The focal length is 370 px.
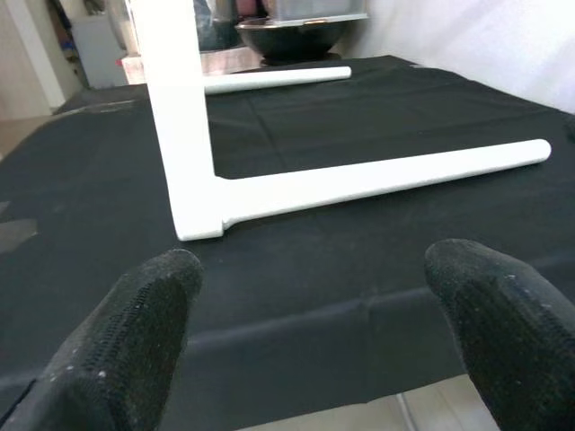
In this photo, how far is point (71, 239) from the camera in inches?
11.84

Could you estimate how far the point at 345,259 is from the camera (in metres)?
0.282

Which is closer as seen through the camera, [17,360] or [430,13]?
[17,360]

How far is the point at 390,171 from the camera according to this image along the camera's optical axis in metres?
0.335

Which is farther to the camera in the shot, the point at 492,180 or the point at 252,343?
the point at 492,180

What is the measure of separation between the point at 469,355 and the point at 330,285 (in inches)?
7.15

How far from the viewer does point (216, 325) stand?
0.759 ft

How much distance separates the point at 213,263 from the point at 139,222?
9.4 cm

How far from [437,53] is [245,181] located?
77.7cm

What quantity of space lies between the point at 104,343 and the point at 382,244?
254 mm

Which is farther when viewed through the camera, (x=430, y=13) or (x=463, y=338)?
(x=430, y=13)

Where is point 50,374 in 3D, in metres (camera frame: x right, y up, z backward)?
(-0.039, -0.025, -0.058)

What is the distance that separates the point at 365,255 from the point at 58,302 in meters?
0.217

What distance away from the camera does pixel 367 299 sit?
0.834ft

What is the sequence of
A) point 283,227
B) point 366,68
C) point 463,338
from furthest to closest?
point 366,68 > point 283,227 > point 463,338

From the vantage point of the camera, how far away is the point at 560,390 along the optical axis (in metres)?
0.062

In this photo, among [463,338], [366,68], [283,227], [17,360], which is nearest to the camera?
[463,338]

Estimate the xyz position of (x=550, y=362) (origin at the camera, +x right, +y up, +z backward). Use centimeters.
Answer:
(4.1, -2.4, -6.1)

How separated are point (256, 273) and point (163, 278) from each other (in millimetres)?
188

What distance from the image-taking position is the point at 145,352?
68mm

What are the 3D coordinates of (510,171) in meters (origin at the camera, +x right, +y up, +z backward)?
(0.224, 0.046, -0.389)

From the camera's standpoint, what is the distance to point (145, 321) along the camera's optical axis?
0.231 feet

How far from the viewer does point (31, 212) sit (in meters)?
0.340
